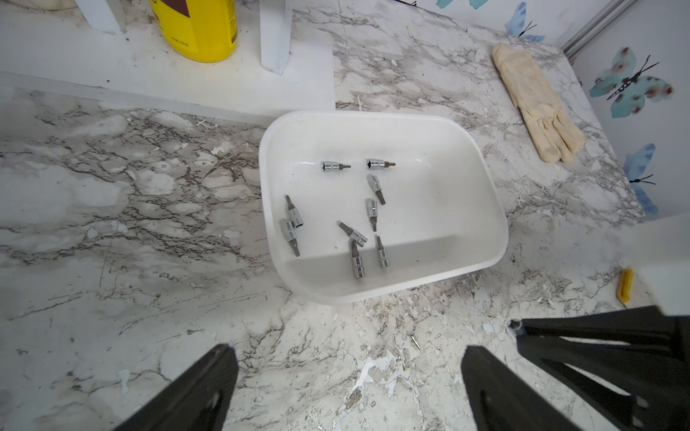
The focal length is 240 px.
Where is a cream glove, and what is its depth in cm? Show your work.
Position in the image: (559, 139)
Endpoints: (513, 50), (569, 160)
Size in pixels = sqrt((569 - 513)**2 + (160 - 50)**2) = 123 px
True size ~ 23.5 cm
Depth = focal length * true size / size in pixels = 240 * 23.5 / 123 = 45.9 cm
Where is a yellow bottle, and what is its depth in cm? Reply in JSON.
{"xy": [197, 24], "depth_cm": 21.9}
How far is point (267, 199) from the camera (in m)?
0.18
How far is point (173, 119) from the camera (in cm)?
24.7
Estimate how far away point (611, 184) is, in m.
0.48
